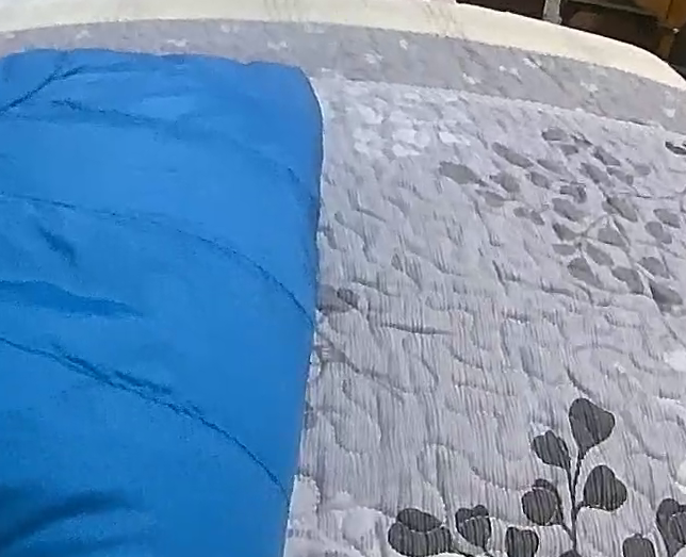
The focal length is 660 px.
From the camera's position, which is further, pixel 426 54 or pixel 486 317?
pixel 426 54

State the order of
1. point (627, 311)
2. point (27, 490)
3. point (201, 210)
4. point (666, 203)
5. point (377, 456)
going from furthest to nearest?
point (666, 203) > point (627, 311) > point (377, 456) > point (201, 210) > point (27, 490)

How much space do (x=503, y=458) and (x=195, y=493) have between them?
0.509ft

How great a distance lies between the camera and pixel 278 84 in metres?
0.34

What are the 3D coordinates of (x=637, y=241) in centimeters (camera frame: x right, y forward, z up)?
(19.4, 40.0, 3.1)

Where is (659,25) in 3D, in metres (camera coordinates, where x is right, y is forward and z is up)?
(1.093, 1.939, 0.905)

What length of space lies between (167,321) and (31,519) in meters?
0.07

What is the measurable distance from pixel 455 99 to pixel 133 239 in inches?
15.02

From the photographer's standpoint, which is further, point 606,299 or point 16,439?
point 606,299

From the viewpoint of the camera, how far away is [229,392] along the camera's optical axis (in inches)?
6.60

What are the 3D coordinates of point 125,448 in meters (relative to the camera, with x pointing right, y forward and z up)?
(-0.050, 0.140, -0.039)

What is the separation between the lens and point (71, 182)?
20.6cm

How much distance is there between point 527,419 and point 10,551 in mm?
221

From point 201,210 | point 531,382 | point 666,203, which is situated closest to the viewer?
point 201,210

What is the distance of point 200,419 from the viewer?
0.16 m

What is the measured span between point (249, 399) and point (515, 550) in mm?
129

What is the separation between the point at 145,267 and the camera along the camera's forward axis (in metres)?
0.19

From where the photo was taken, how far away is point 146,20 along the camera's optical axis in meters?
0.61

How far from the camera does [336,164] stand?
1.360 ft

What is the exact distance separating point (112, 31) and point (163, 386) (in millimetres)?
534

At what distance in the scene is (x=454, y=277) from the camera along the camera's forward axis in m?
0.34

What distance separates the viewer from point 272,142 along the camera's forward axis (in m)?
0.28

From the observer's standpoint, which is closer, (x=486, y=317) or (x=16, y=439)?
(x=16, y=439)
